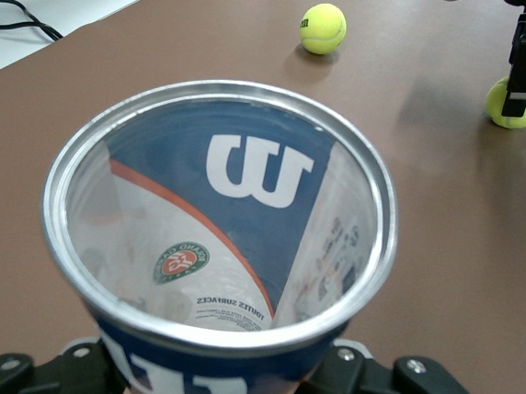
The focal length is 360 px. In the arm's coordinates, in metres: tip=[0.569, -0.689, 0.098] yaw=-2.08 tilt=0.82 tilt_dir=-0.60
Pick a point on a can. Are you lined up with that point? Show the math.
Can: pixel (220, 213)
Where the gripper would land if lowered straight down: (216, 383)
Gap right in the picture ≈ -0.003 m
Gap up in the picture ≈ 0.032 m
Picture right, in the arm's axes = (cos(yaw), sin(yaw)) = (cos(-2.08), sin(-2.08)) = (-0.487, -0.873)
Picture up, in the arm's axes = (-sin(yaw), cos(yaw)) = (0.873, -0.487)
Move = gap right × picture right + gap up × picture up = -0.003 × (-0.487, -0.873) + 0.032 × (0.873, -0.487) = (0.029, -0.013) m
New position = tip + move = (0.569, -0.689) + (0.029, -0.013) = (0.598, -0.702) m
Distance to move = √(0.029² + (-0.013)²) = 0.032 m
Lined up (within 0.02 m)? 0.032 ≥ 0.02, so no
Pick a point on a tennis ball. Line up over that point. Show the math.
Tennis ball: pixel (323, 29)
Where the gripper would land if lowered straight down: (216, 383)
Gap right in the picture ≈ 0.130 m
Gap up in the picture ≈ 0.426 m
Picture right, in the arm's axes = (cos(yaw), sin(yaw)) = (cos(-2.08), sin(-2.08)) = (-0.487, -0.873)
Picture up, in the arm's axes = (-sin(yaw), cos(yaw)) = (0.873, -0.487)
Move = gap right × picture right + gap up × picture up = 0.130 × (-0.487, -0.873) + 0.426 × (0.873, -0.487) = (0.309, -0.321) m
New position = tip + move = (0.569, -0.689) + (0.309, -0.321) = (0.878, -1.010) m
Distance to move = √(0.309² + (-0.321)²) = 0.446 m
Lined up already (within 0.02 m)? 0.446 ≥ 0.02, so no
